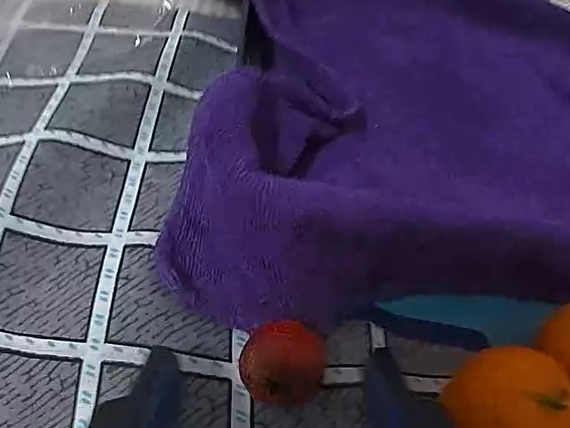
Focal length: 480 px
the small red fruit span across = 2.3 cm.
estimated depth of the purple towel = 19.4 cm.
